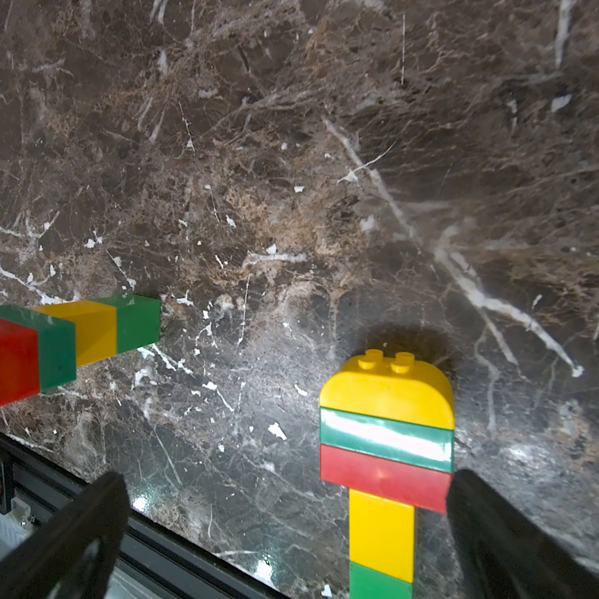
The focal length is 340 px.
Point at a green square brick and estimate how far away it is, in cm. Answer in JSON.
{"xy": [137, 310], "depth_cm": 24.2}
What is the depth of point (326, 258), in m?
0.199
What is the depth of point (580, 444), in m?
0.154
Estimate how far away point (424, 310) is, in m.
0.178
